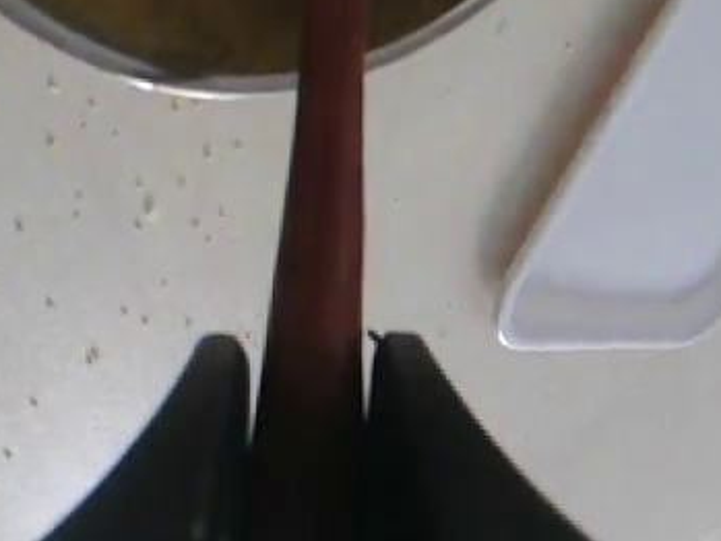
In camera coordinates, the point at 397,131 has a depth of 10.9 in.
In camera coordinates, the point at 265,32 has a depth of 5.6 in.
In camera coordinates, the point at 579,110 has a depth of 13.0 in.
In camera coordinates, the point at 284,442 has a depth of 3.9 in.
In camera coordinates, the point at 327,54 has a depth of 4.4 in.
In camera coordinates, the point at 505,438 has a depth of 17.5 in.
